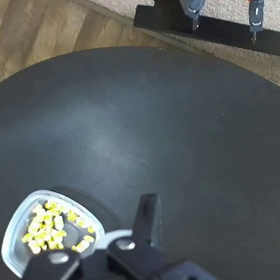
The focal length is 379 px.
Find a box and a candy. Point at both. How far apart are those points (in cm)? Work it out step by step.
Box: pixel (11, 245), depth ~ 74.5 cm
Candy: pixel (47, 226), depth ~ 74.6 cm
Offset across the image ~ 8.1 cm
Depth offset = 74.6 - 74.5 = 0.1 cm
Distance = sqrt(offset across the image**2 + depth offset**2) = sqrt(8.1**2 + 0.1**2) = 8.1 cm
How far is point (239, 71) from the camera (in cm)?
69.6
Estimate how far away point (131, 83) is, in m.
0.724
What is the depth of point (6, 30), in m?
1.561
